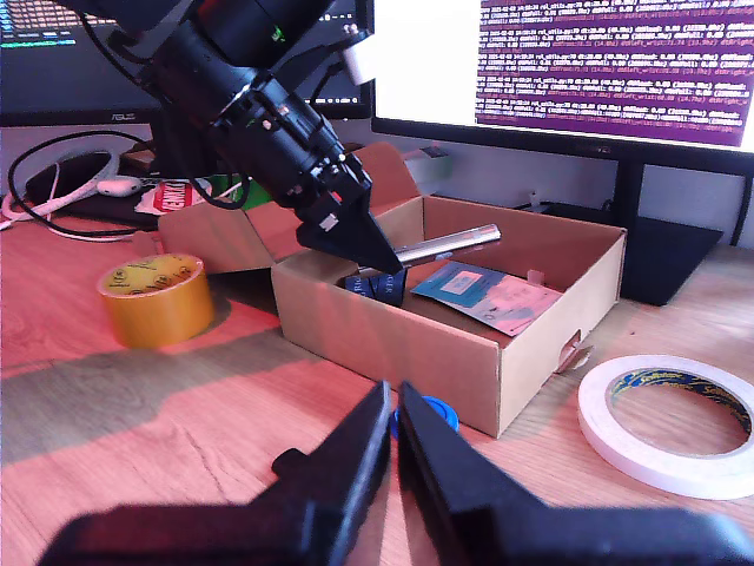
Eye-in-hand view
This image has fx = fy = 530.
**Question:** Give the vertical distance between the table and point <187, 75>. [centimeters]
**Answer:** 21.4 cm

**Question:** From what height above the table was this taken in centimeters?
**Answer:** 24.3 cm

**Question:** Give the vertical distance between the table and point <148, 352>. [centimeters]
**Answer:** 0.0 cm

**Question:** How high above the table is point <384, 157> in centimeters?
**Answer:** 10.2 cm

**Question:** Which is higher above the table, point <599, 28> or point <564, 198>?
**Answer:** point <599, 28>

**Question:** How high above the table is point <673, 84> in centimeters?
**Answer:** 16.9 cm

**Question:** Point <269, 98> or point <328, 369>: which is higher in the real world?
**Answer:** point <269, 98>

